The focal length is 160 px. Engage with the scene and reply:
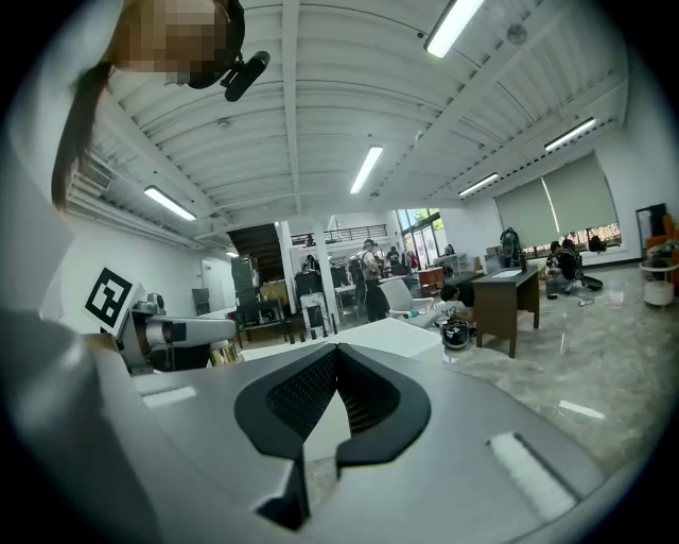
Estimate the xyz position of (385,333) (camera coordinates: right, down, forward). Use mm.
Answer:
(415, 586, 1346)

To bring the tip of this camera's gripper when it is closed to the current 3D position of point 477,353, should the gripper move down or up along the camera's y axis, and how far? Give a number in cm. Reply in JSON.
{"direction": "down", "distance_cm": 83.4}

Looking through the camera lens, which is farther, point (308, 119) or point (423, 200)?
point (423, 200)

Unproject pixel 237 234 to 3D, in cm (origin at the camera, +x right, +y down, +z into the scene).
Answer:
(-273.6, -89.2, 384.3)

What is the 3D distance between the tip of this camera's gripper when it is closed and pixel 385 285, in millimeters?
1923

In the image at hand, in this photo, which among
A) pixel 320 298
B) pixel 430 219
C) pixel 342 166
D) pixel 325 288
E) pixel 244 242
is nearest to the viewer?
pixel 342 166

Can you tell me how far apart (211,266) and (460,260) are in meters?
8.513

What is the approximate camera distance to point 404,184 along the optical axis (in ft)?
10.853

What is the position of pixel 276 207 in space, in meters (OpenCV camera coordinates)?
(-1.430, -1.363, 3.401)

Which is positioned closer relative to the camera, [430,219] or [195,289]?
[195,289]

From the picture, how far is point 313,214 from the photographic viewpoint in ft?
12.034

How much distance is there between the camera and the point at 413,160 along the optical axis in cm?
230.9

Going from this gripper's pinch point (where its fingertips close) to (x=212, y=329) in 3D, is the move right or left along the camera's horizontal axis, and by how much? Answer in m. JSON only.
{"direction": "left", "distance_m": 0.134}

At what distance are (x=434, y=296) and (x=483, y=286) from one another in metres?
2.927

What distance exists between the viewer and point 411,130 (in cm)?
171.5

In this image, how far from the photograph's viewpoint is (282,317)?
3.125 metres

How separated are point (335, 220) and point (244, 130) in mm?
4446

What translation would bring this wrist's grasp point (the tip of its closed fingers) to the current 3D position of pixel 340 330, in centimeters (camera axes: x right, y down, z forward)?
(2.4, 118.0, 289.0)

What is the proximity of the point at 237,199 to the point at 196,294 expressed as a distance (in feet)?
9.272

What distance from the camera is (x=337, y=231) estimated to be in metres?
5.638

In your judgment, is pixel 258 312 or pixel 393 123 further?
pixel 258 312

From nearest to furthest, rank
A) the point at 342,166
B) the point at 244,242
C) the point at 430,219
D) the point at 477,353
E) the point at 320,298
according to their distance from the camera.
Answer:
the point at 477,353, the point at 342,166, the point at 320,298, the point at 244,242, the point at 430,219

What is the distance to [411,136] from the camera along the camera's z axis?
1846 mm

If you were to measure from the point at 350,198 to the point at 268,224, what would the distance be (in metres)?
2.200

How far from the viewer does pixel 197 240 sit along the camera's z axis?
10.927 feet

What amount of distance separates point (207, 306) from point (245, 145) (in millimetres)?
4305

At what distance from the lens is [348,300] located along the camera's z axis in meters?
3.897
